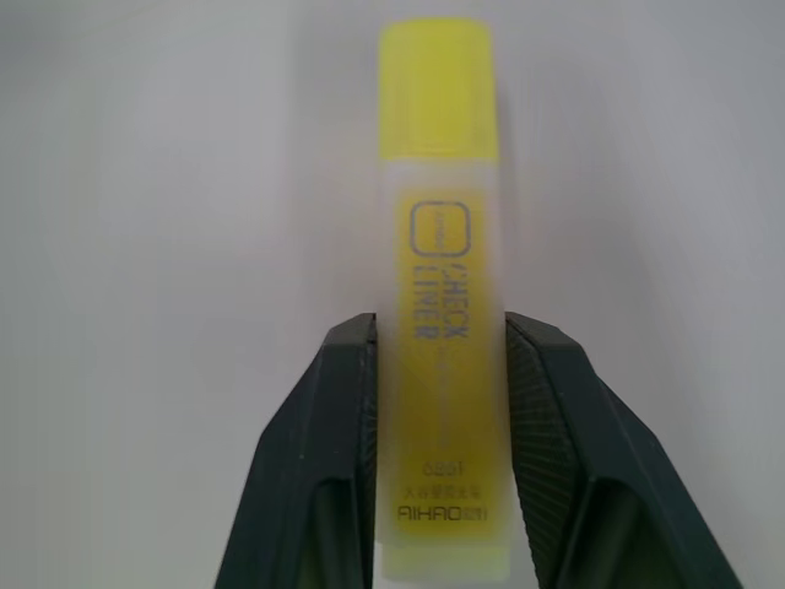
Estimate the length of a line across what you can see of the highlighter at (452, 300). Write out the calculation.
Real size ≈ 2.0 cm
Edges: (384, 300), (499, 300)
Apparent size = 499 - 384 = 115 px
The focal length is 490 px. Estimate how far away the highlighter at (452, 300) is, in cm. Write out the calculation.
Distance from the camera = focal length · real size / apparent size = 490 · 2.0 / 115 = 8.5 cm
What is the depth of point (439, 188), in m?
0.089
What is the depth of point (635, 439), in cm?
6.1
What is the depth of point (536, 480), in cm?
7.1
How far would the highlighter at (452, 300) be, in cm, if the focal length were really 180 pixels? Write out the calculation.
Distance from the camera = focal length · real size / apparent size = 180 · 2.0 / 115 = 3.1 cm
